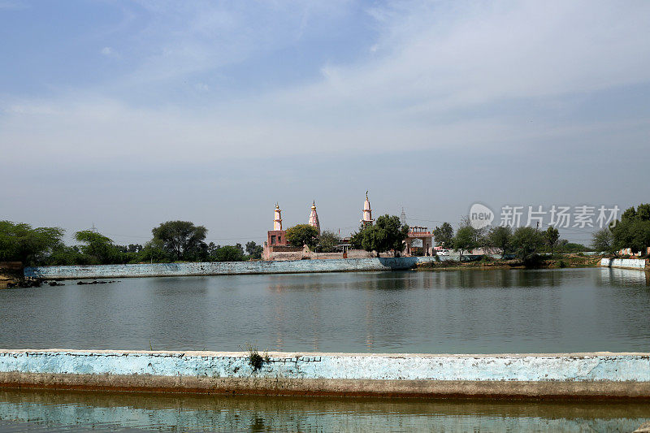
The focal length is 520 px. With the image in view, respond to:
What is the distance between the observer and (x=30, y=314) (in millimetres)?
27422

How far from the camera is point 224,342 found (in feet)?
56.9

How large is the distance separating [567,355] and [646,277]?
40.1m

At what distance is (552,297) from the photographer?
29125 mm

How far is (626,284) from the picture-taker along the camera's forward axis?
36.3 metres

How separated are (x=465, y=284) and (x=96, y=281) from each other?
42943mm

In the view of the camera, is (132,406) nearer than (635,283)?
Yes

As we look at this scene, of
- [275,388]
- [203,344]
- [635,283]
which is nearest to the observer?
[275,388]

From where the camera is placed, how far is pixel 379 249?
7138 cm

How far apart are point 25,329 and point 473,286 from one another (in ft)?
100.0

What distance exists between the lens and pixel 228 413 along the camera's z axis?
10102mm

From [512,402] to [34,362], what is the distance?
406 inches

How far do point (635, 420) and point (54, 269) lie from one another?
6880 cm

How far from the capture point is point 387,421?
367 inches

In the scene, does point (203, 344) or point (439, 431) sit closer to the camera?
point (439, 431)

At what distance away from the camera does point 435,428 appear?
353 inches

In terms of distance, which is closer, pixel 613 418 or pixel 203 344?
pixel 613 418

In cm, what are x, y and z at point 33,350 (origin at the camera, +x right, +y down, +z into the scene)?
(-671, 309, 1191)

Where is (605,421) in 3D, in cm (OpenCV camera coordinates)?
(485, 354, 895)

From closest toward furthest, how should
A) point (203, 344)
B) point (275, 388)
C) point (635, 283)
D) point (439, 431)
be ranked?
point (439, 431) → point (275, 388) → point (203, 344) → point (635, 283)

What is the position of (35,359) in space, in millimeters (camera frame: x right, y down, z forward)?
(-6587, 3252, 11766)

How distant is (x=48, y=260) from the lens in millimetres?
72625

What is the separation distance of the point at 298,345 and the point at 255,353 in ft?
19.2
